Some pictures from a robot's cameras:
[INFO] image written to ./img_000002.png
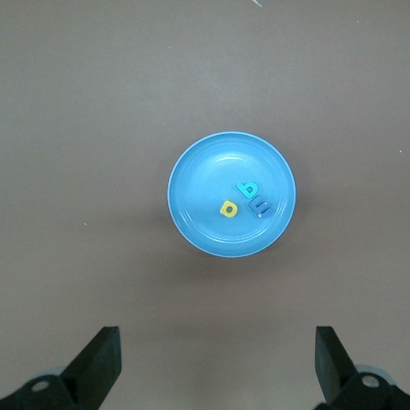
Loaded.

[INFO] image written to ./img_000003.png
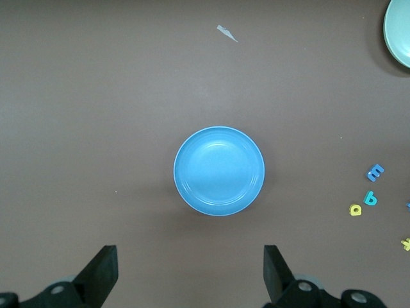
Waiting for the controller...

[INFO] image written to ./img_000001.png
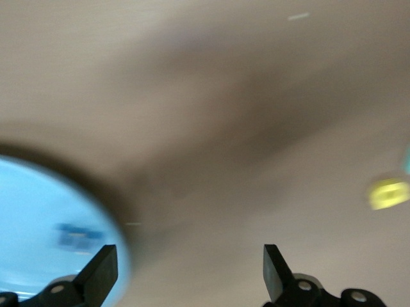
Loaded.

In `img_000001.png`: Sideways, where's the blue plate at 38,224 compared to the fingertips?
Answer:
Left by 138 millimetres
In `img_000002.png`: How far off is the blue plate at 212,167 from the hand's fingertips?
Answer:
381 millimetres
